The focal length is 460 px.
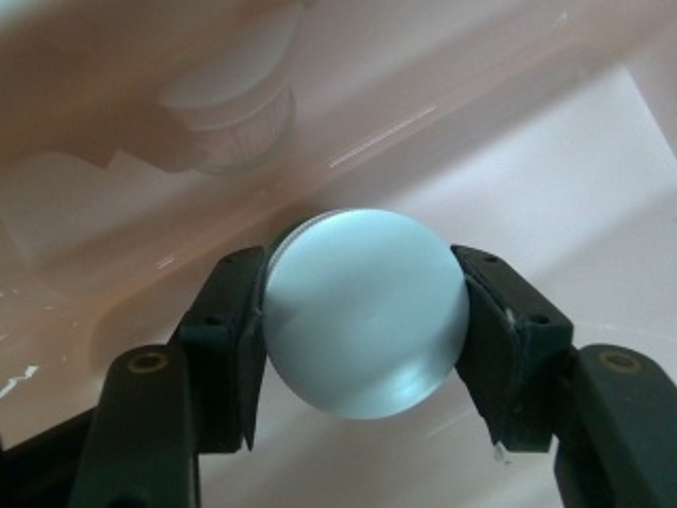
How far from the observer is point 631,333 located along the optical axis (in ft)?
0.535

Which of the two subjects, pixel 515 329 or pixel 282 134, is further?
pixel 282 134

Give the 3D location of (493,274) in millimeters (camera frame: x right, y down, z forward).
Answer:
(30, 4, 92)

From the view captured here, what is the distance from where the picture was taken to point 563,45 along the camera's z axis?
6.13 inches

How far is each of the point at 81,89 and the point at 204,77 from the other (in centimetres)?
3.8

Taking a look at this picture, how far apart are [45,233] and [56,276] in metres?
0.014

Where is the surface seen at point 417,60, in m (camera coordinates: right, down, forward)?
(0.025, -0.063, 0.150)

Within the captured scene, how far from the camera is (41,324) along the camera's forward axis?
0.458ft

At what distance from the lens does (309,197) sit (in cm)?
14.8

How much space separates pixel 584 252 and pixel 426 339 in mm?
98

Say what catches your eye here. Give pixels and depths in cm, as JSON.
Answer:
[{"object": "whitish round fitting", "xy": [367, 314], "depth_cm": 8.8}, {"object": "inner wall", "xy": [551, 159], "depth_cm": 15.8}]

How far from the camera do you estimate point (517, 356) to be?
2.95 inches

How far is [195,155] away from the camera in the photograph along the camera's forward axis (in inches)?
5.64

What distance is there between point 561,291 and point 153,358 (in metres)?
0.138

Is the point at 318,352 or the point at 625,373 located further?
the point at 318,352

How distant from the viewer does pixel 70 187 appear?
0.139 meters

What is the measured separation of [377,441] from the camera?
154 millimetres

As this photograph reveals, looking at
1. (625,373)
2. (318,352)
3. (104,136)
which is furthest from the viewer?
(104,136)
